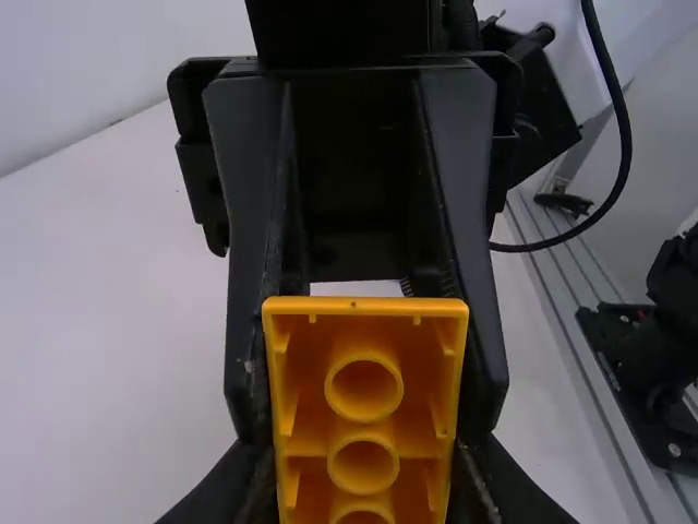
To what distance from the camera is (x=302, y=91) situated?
11.1 cm

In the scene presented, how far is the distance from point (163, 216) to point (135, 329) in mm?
183

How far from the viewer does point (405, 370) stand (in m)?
0.068

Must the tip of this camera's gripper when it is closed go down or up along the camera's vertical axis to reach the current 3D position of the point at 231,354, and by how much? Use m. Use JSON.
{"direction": "up", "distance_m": 0.021}

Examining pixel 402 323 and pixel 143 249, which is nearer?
pixel 402 323

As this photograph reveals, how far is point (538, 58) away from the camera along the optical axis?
7.59 inches

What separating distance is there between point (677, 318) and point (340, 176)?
37.0 cm

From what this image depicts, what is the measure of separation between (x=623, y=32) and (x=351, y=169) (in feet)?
0.554

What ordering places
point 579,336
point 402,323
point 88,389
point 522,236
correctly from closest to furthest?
1. point 402,323
2. point 88,389
3. point 579,336
4. point 522,236

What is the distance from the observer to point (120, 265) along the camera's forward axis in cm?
41.2

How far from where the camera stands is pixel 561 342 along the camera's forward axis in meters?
0.512

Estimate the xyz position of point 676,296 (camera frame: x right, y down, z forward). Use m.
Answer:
(0.269, 0.026, 0.356)

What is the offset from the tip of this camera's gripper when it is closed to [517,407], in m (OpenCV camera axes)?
(0.155, 0.104, 0.318)

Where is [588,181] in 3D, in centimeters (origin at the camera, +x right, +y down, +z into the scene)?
(43.5, -16.0, 80.0)

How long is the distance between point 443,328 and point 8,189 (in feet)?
1.838

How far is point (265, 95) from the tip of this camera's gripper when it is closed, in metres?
0.078

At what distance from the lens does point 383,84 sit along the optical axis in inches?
4.41

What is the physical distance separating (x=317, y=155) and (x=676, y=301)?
0.371m

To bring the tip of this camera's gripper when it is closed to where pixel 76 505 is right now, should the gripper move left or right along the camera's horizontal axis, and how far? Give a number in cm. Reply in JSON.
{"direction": "left", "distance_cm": 16.4}

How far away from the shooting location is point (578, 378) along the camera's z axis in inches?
18.13

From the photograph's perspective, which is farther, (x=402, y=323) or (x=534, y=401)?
(x=534, y=401)

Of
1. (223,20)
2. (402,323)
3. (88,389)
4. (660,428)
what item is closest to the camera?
(402,323)

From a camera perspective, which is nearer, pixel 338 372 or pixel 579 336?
pixel 338 372

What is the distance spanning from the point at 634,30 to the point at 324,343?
22.7 centimetres

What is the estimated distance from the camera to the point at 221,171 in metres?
0.087

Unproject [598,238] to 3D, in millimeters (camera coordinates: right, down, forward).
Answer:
(456, -53, 804)

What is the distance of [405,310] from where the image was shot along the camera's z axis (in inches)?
2.52
